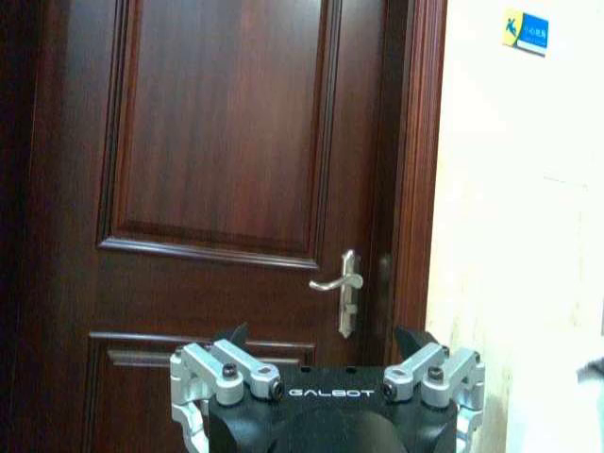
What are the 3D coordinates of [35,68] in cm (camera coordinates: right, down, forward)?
(-47.8, -21.9, 56.0)

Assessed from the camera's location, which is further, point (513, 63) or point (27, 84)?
point (513, 63)

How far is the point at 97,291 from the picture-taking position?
0.591m

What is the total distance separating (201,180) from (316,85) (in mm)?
286

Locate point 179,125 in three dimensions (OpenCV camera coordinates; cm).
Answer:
(-24.4, -15.7, 61.8)

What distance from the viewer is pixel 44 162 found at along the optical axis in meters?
0.568

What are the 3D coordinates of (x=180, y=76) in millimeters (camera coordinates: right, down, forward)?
(-241, -231, 617)

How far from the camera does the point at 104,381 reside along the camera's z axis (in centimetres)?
59.3

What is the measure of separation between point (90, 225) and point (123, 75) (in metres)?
0.226

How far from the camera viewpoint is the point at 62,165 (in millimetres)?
578

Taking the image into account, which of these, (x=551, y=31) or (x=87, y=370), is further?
(x=551, y=31)

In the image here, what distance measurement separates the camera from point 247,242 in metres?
0.641

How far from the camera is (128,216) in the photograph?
0.601 metres

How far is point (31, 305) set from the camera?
56.6cm

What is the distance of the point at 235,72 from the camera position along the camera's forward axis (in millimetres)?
636

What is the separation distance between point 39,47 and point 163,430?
0.586 metres

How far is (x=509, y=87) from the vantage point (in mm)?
648

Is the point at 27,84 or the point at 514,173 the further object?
the point at 514,173

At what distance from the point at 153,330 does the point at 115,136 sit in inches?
11.53

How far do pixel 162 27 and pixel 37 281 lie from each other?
428mm

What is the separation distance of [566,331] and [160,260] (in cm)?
87.5
